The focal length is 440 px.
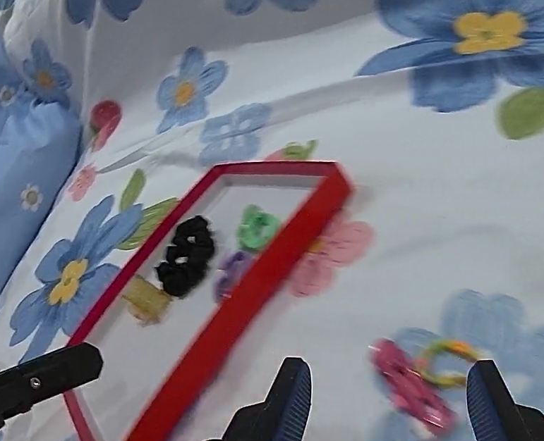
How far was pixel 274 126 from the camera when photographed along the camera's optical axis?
1.613 ft

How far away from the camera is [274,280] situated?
1.012 feet

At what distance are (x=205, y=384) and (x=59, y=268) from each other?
17.12 inches

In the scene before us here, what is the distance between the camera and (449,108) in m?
0.34

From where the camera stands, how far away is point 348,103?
431mm

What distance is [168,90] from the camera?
0.67m

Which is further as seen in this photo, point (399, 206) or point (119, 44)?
point (119, 44)

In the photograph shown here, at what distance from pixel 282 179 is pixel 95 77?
53.5cm

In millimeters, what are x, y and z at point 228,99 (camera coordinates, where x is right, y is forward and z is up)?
(-65, 582, 164)

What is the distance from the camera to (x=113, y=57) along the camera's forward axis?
69.3 cm

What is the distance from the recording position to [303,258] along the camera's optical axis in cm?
32.1

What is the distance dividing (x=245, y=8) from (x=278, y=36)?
64mm

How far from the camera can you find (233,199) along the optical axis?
0.47 metres

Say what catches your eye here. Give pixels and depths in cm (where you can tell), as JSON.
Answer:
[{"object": "pink clip", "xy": [411, 391], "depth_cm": 19.4}, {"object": "multicoloured ring", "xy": [450, 363]}]

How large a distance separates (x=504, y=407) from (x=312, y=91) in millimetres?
423

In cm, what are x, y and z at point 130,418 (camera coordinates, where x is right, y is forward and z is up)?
(-12.2, 31.2, -15.2)

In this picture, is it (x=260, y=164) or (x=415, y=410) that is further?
(x=260, y=164)
